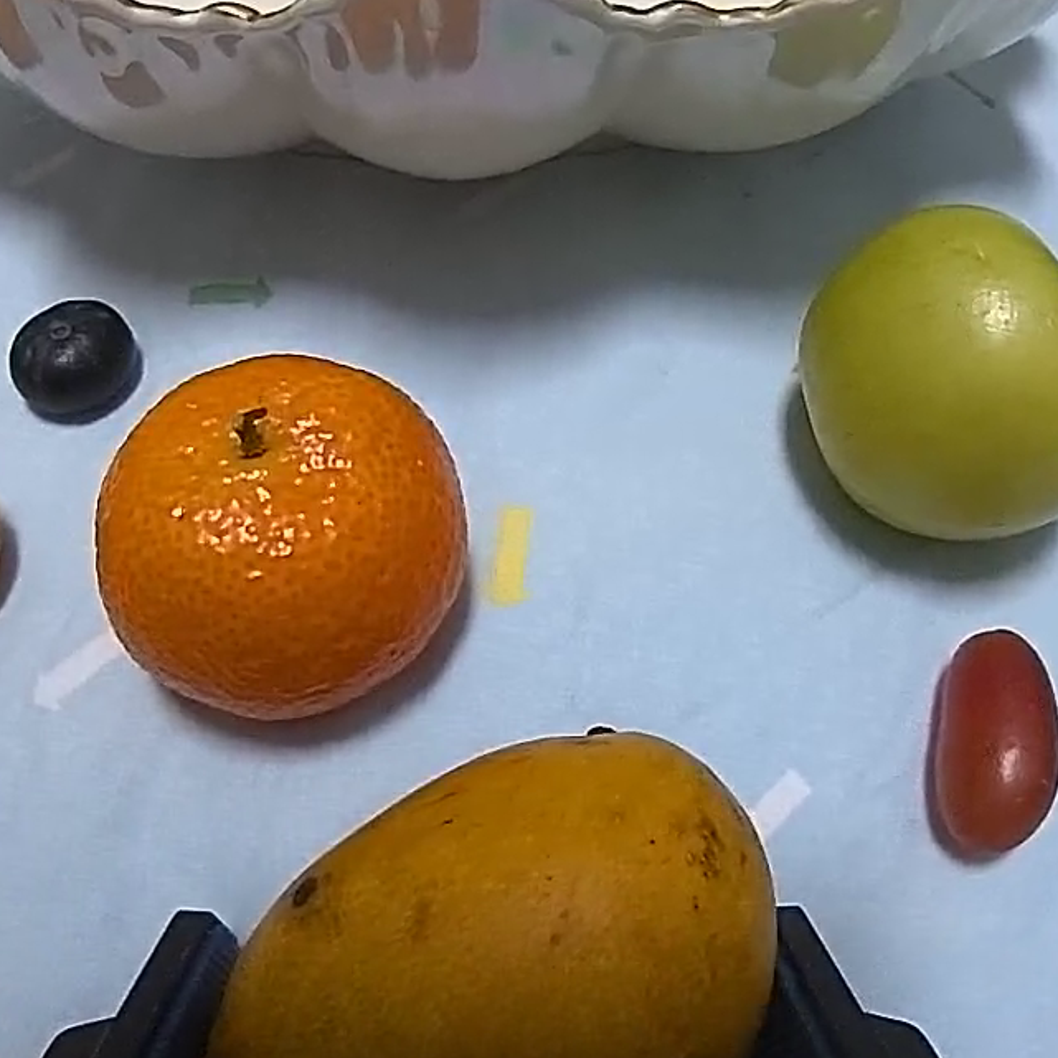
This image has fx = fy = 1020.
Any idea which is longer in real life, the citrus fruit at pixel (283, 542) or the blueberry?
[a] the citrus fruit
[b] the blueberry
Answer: a
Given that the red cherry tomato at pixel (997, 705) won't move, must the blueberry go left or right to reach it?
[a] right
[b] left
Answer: a
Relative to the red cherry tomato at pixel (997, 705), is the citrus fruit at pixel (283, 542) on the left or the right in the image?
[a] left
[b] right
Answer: a
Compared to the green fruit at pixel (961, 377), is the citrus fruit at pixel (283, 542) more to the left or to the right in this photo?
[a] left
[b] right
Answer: a
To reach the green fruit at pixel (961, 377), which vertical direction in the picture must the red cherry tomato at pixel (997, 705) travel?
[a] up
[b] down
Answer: a
